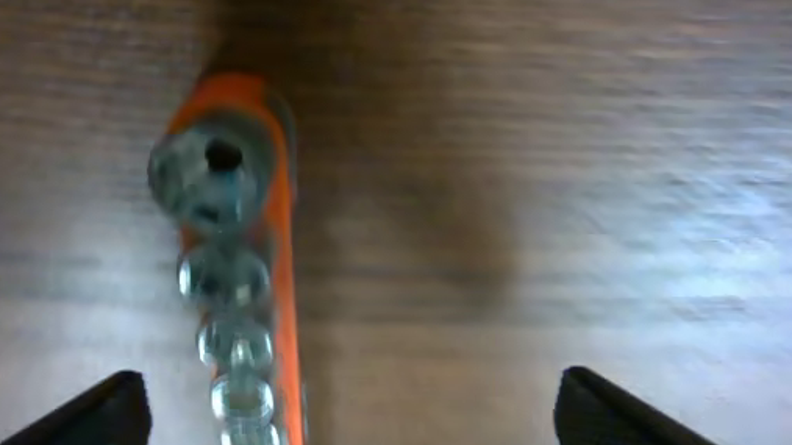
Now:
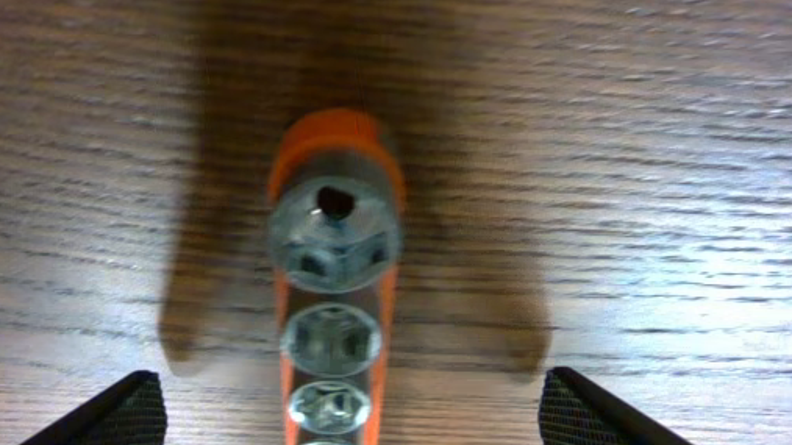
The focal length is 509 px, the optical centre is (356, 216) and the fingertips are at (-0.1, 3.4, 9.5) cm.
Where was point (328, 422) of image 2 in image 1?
[243, 366]
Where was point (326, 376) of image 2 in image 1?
[228, 315]
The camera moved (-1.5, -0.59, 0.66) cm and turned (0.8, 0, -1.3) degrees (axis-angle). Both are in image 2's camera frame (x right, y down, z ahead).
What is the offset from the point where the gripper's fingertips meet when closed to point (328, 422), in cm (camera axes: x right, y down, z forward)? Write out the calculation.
In image 1: (243, 366)
Lens distortion: small
Corrected for the turn = (243, 366) rotated by (-0.8, 0, 1.3) degrees = (239, 371)
Parallax in x = 239 − 328 = -89 px
Pixels from centre = 239 − 356 = -117 px
Depth = (focal length × move right − pixels from centre × move ahead) / parallax = (509 × (-1.5) − (-117) × 0.66) / (-89) = (-763.5 − (-77.22)) / (-89) = -686.28 / (-89) = 7.7 cm
Right of the camera = (x − centre x) × depth / focal length = (328 − 356) × 7.7 / 509 = -0.4 cm
Down from the camera = (y − centre y) × depth / focal length = (422 − 216) × 7.7 / 509 = 3.1 cm
From the fingertips = (right, down, depth) − fingertips = (-0.4, 3.1, 7.7) − (-0.1, 3.4, 9.5) = (-0.3, -0.3, -1.8) cm
Between the fingers? yes
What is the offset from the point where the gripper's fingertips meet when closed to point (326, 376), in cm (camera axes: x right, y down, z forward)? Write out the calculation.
In image 1: (228, 315)
Lens distortion: small
Corrected for the turn = (228, 315) rotated by (-0.8, 0, 1.3) degrees = (225, 319)
Parallax in x = 225 − 326 = -101 px
Pixels from centre = 225 − 356 = -131 px
Depth = (focal length × move right − pixels from centre × move ahead) / parallax = (509 × (-1.5) − (-131) × 0.66) / (-101) = (-763.5 − (-86.46)) / (-101) = -677.04 / (-101) = 6.7 cm
Right of the camera = (x − centre x) × depth / focal length = (326 − 356) × 6.7 / 509 = -0.4 cm
Down from the camera = (y − centre y) × depth / focal length = (376 − 216) × 6.7 / 509 = 2.1 cm
From the fingertips = (right, down, depth) − fingertips = (-0.4, 2.1, 6.7) − (-0.1, 3.4, 9.5) = (-0.3, -1.3, -2.8) cm
Between the fingers? no
